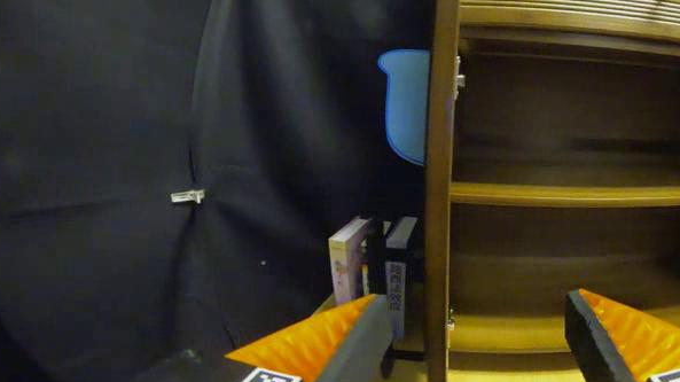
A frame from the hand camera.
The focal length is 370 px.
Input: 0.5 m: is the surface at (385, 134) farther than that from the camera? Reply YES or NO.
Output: YES.
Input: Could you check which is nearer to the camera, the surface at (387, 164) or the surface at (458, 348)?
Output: surface at (458, 348)
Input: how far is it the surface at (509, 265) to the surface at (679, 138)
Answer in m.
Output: 0.502
